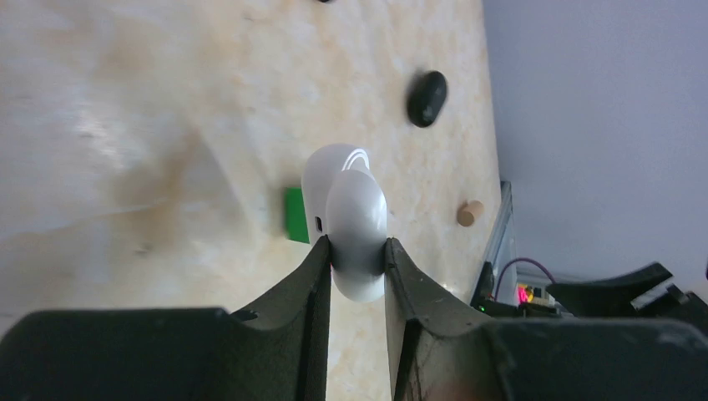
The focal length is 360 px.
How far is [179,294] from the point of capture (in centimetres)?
16.6

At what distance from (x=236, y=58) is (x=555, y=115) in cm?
60.4

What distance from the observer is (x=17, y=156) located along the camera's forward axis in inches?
4.54

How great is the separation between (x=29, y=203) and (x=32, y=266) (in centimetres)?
2.1

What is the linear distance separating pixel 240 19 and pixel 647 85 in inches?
23.87

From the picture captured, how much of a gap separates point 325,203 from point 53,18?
4.38 inches

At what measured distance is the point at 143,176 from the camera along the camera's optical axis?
0.486 ft

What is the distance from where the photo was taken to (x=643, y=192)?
642 millimetres

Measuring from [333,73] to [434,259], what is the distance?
0.275 m

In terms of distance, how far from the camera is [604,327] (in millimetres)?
33

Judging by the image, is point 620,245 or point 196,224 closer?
point 196,224

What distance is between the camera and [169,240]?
6.31 inches

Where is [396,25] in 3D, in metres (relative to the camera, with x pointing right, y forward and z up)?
(0.032, 0.316, 0.154)

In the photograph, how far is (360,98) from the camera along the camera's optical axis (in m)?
0.278

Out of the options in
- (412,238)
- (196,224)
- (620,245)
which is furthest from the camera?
(620,245)

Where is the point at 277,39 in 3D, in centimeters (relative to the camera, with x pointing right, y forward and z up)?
(-4.7, 20.3, 9.1)

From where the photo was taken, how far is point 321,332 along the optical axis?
0.094m

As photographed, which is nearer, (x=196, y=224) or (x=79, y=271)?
(x=79, y=271)

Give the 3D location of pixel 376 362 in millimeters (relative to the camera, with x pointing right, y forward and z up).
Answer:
(15, 337, -151)

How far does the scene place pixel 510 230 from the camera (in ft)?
2.668

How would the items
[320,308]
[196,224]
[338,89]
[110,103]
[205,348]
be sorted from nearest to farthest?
1. [205,348]
2. [320,308]
3. [110,103]
4. [196,224]
5. [338,89]

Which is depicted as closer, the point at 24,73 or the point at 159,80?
the point at 24,73

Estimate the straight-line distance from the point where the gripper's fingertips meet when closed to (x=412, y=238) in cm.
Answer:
24.1

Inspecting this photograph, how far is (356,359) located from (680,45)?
1.918ft

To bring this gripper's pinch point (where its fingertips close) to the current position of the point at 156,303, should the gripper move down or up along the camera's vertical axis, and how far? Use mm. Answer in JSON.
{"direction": "down", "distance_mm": 26}

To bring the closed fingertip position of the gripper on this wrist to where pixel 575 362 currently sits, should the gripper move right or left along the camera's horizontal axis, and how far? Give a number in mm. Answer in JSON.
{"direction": "right", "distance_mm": 19}

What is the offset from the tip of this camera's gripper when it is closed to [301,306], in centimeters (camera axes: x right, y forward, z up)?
(-1.3, -7.0, -0.4)
